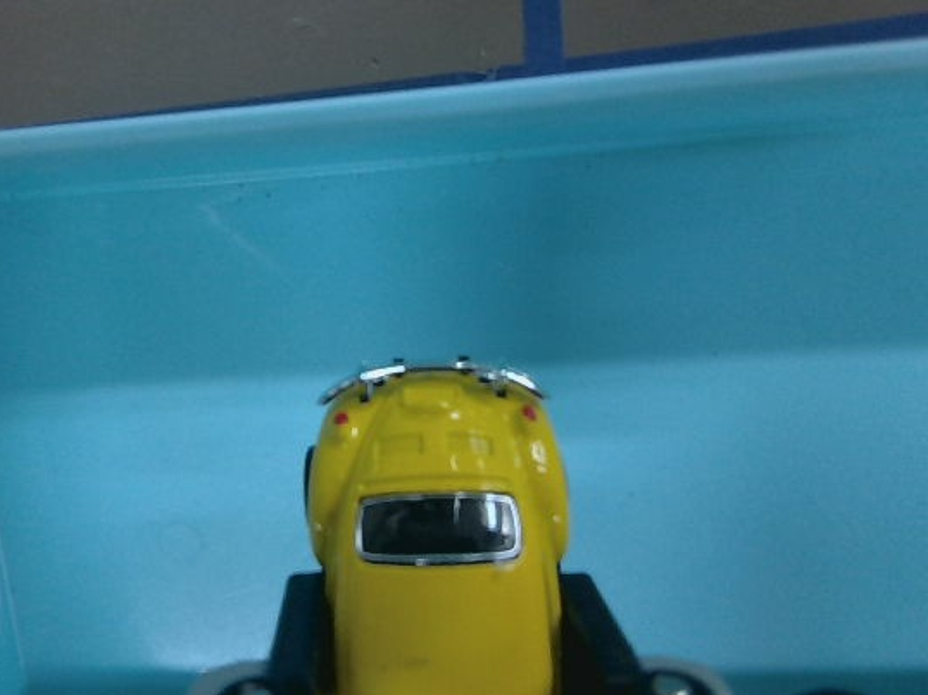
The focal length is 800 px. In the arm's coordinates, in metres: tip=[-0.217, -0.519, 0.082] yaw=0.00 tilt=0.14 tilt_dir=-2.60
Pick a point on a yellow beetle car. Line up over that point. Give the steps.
Yellow beetle car: at (437, 571)
Going straight down, the gripper lands at: (440, 625)
Error right in the picture: about 0.001 m
Error up in the picture: about 0.024 m
Picture right, in the arm's axes = (cos(yaw), sin(yaw)) = (cos(0.00), sin(0.00)) = (1.000, 0.000)
Picture up, in the arm's axes = (-sin(yaw), cos(yaw)) = (0.000, 1.000)
Move = error right * picture right + error up * picture up = 0.001 * (1.000, 0.000) + 0.024 * (0.000, 1.000) = (0.001, 0.024) m
Goal = tip + move = (-0.217, -0.519) + (0.001, 0.024) = (-0.216, -0.495) m
Distance to move = sqrt(0.001^2 + 0.024^2) = 0.024 m
Lined up to begin with (within 0.02 m)? 0.024 >= 0.02, so no
